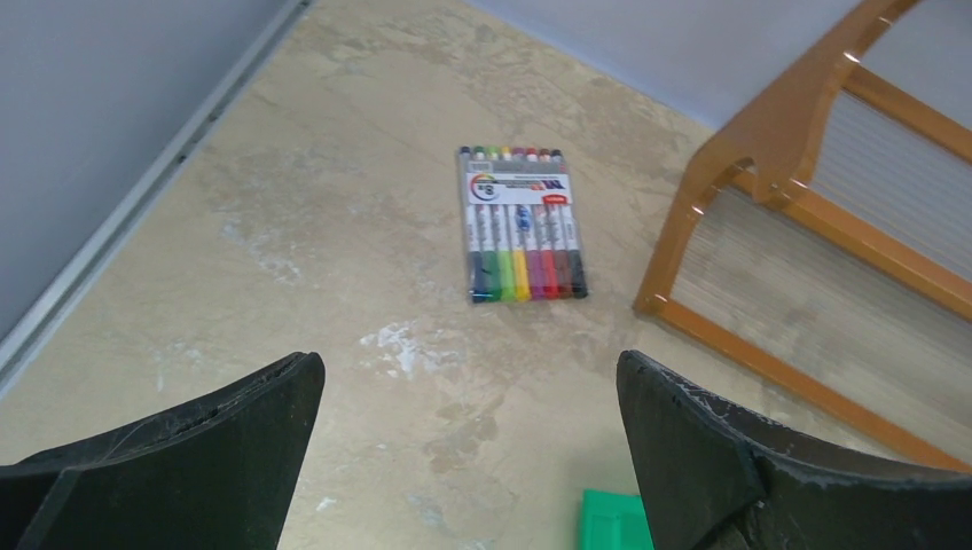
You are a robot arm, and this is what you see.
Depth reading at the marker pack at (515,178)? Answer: 16.9 inches
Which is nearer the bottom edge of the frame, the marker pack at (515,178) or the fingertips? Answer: the fingertips
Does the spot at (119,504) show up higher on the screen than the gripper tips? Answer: no
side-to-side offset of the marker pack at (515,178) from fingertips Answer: 1.1 inches to the right
